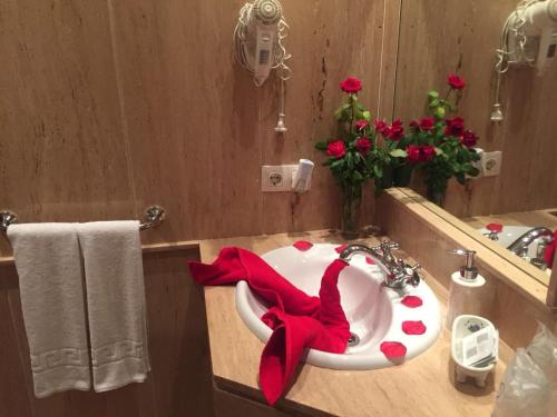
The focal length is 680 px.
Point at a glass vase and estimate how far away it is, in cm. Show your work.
Location: (351, 211)
Opposite edges: (349, 238), (353, 186)
Size in the image = √((353 − 349)² + (238 − 186)²) = 52 px
Actual size ≈ 15.4 cm
Depth = focal length × actual size / size in the image = 680 × 15.4 / 52 = 201.4 cm
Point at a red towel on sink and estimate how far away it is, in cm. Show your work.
Location: (283, 313)
Opposite edges: (221, 250), (333, 353)
Size in the image = √((333 − 221)² + (353 − 250)²) = 152 px
Actual size ≈ 36.9 cm
Depth = focal length × actual size / size in the image = 680 × 36.9 / 152 = 165.1 cm
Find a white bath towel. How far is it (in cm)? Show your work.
Location: (116, 301)
Opposite edges: (109, 221), (120, 386)
Size in the image = √((120 − 109)² + (386 − 221)²) = 165 px
Actual size ≈ 45.0 cm
Depth = focal length × actual size / size in the image = 680 × 45.0 / 165 = 185.5 cm
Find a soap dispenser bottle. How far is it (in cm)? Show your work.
Location: (465, 289)
Opposite edges: (451, 328), (470, 250)
Size in the image = √((470 − 451)² + (328 − 250)²) = 80 px
Actual size ≈ 18.1 cm
Depth = focal length × actual size / size in the image = 680 × 18.1 / 80 = 153.9 cm
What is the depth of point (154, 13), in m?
1.753
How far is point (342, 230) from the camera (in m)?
2.031
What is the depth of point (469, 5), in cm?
177.0
